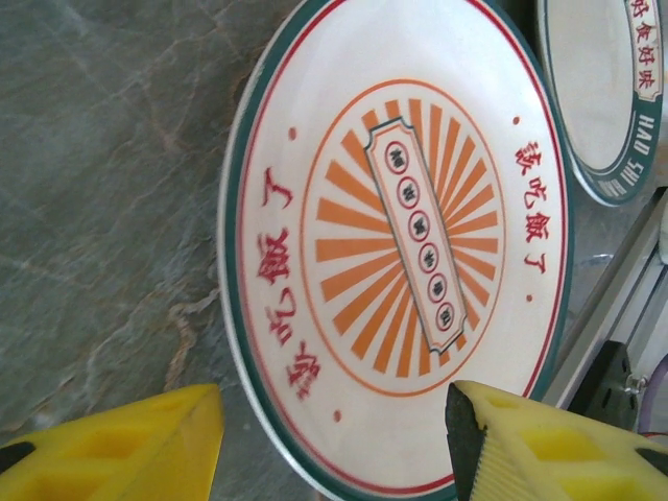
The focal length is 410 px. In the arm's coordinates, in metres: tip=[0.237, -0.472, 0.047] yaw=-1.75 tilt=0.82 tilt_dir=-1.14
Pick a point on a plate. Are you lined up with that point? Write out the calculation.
Plate: at (395, 218)
Where the gripper would land if lowered vertically: (296, 386)
Gap right in the image ≈ 0.048 m
Gap up in the image ≈ 0.045 m
Image right, in the arm's axes = (cos(yaw), sin(yaw)) = (cos(-1.75), sin(-1.75)) = (-0.178, -0.984)
Image up, in the arm's axes = (-sin(yaw), cos(yaw)) = (0.984, -0.178)
Move = gap right · image right + gap up · image up = 0.048 · (-0.178, -0.984) + 0.045 · (0.984, -0.178) = (0.036, -0.055) m
Goal = tip + move = (0.237, -0.472) + (0.036, -0.055) = (0.273, -0.527) m
Distance to move = √(0.036² + (-0.055)²) = 0.066 m
Lined up (within 0.02 m)? 0.066 ≥ 0.02, so no
